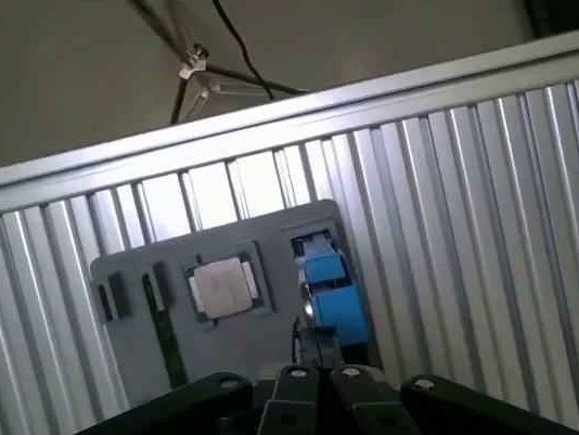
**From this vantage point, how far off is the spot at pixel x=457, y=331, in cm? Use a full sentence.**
Measured from the camera, the spot at pixel x=457, y=331 is 35.0 cm away.

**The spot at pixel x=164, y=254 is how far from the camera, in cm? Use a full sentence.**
The depth of the spot at pixel x=164, y=254 is 33.7 cm.

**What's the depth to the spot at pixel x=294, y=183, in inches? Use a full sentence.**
The depth of the spot at pixel x=294, y=183 is 13.5 in.

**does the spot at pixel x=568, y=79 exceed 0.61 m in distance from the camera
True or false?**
false

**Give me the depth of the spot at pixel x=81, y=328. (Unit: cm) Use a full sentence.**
From where the picture was taken, the spot at pixel x=81, y=328 is about 34.9 cm away.

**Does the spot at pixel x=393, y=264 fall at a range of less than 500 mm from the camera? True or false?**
true

